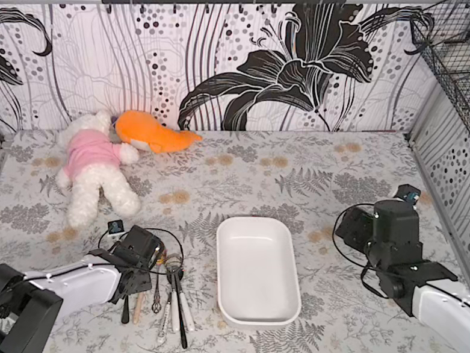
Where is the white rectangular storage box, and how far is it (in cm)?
(257, 282), 94.4 cm
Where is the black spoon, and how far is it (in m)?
(179, 318), 0.900 m
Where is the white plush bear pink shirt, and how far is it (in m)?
(92, 163), 1.049 m
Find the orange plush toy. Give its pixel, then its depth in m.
(138, 127), 1.169 m
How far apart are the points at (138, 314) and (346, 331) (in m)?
0.422
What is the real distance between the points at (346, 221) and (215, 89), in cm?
51.7
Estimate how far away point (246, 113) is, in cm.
123.3
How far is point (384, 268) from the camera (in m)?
0.666
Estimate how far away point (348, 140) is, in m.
1.235
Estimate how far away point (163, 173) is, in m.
1.154
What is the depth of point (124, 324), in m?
0.902
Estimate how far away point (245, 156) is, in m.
1.195
